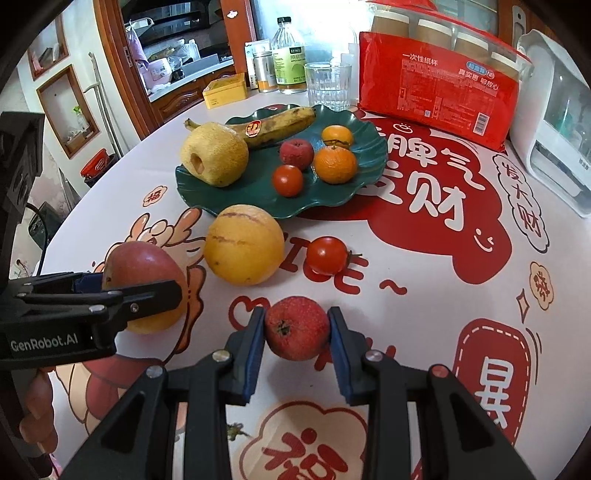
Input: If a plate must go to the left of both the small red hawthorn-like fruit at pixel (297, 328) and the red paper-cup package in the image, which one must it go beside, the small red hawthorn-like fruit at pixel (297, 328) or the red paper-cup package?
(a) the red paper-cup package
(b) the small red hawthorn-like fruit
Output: b
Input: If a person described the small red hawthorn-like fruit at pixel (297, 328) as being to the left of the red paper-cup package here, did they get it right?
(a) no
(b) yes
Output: b
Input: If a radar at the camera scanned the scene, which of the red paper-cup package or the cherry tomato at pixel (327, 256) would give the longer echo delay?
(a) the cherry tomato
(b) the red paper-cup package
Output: b
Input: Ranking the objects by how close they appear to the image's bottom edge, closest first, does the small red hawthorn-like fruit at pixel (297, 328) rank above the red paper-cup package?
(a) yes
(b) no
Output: a
